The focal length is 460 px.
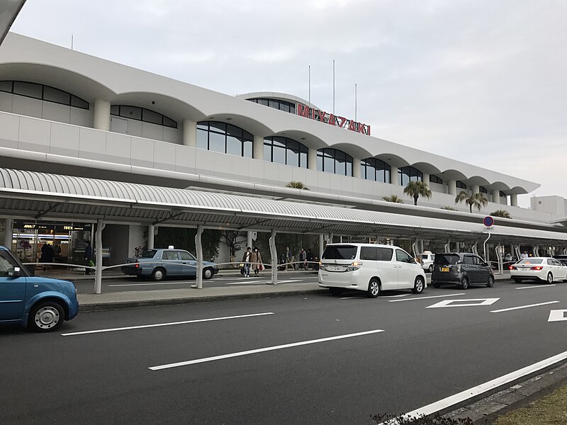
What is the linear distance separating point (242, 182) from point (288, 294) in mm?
13676

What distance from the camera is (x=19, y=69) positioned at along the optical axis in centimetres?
2448

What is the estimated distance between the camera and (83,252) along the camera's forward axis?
96.1 feet

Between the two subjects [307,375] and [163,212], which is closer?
[307,375]

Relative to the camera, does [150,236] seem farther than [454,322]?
Yes

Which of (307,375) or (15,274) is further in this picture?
(15,274)

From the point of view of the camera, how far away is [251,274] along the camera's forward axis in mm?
28656

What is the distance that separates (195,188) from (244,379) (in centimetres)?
2358

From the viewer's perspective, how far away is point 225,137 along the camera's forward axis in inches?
1400

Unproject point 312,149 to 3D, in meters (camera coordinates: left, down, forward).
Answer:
(-2.64, -5.77, 42.03)

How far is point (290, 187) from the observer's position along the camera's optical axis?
3428 centimetres

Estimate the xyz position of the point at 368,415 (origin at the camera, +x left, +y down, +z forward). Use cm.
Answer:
(-90, 214, 482)

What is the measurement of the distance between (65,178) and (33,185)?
118 centimetres

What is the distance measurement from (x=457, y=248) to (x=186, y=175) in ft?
68.0

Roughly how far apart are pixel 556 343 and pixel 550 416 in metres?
4.93

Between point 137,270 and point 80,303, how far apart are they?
10.9 meters

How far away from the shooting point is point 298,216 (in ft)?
59.7

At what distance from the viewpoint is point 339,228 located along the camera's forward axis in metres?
21.8

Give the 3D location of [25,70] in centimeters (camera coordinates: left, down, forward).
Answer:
(1401, -771, 2478)

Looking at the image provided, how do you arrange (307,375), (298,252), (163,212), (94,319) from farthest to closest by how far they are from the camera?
(298,252)
(163,212)
(94,319)
(307,375)

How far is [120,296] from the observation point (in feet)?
45.7

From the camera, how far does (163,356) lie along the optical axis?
23.5 ft

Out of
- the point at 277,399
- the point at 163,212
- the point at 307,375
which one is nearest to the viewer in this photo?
the point at 277,399
